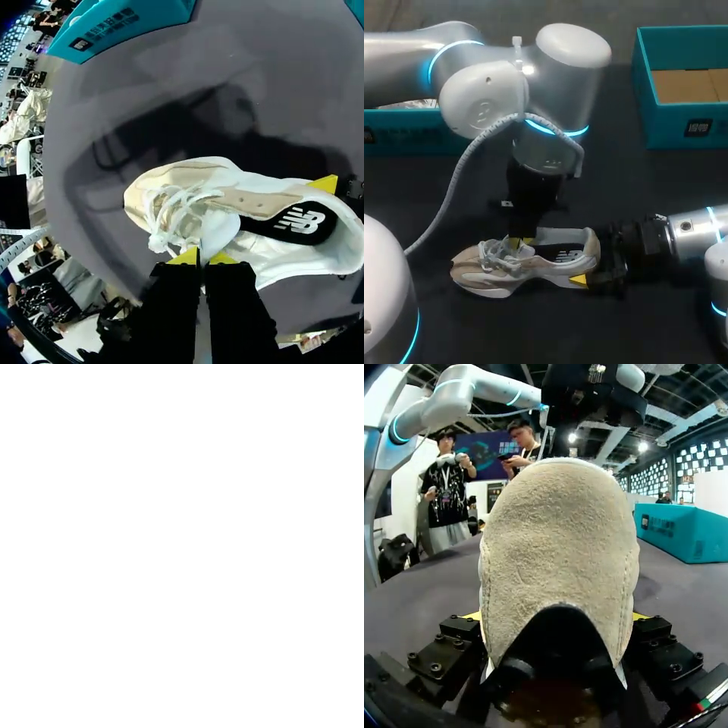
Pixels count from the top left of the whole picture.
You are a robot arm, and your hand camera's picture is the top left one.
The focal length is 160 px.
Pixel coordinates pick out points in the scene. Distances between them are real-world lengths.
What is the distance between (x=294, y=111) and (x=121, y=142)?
278mm

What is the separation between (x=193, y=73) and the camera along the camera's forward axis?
0.664 feet

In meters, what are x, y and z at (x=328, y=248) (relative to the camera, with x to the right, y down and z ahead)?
(0.157, 0.074, 0.109)

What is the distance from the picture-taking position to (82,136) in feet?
1.047

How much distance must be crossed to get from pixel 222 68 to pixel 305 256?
266 mm

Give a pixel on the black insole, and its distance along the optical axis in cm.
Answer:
[296,222], 14.1 cm

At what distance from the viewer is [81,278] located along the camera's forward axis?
1077 mm

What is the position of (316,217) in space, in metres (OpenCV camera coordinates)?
(0.148, 0.039, 0.128)

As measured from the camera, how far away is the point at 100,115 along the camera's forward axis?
0.942 feet

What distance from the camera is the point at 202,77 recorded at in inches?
7.78

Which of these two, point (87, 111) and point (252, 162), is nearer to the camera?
point (252, 162)

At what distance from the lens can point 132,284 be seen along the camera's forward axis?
12.67 inches

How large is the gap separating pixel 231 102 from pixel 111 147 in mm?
222

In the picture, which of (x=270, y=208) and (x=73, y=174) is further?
(x=73, y=174)

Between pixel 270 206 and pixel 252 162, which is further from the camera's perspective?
pixel 252 162

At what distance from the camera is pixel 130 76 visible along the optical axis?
246 millimetres

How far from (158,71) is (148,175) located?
18.2 cm

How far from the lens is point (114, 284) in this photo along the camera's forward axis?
361 millimetres
